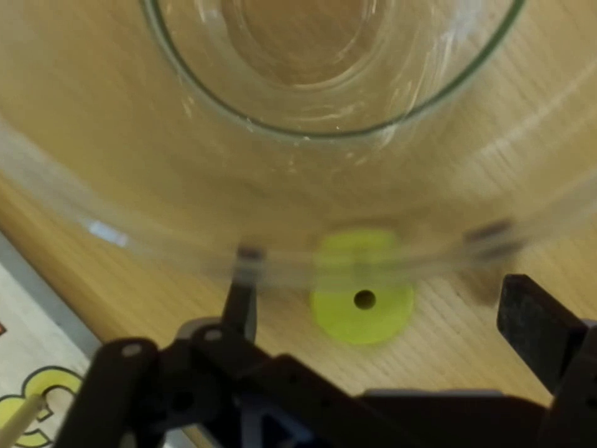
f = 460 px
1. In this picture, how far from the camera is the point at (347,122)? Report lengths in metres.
About 0.150 metres.
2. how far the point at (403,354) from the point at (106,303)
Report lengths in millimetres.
About 113 millimetres.
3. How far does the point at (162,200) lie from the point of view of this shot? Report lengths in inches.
About 6.1 inches.
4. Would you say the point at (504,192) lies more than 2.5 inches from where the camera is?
Yep.
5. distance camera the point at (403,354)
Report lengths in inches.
About 6.8 inches.
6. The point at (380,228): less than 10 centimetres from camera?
Nope.
